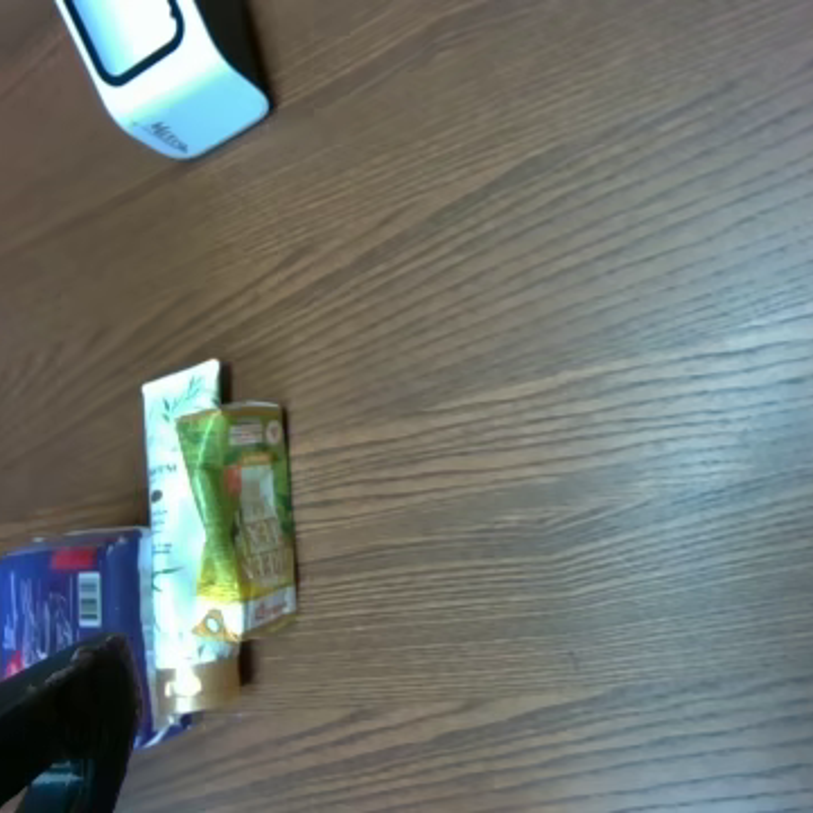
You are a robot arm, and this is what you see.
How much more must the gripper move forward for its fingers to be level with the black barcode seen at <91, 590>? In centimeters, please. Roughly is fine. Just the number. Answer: 29
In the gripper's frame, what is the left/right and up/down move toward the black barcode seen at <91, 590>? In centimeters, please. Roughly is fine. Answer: left by 25, down by 22
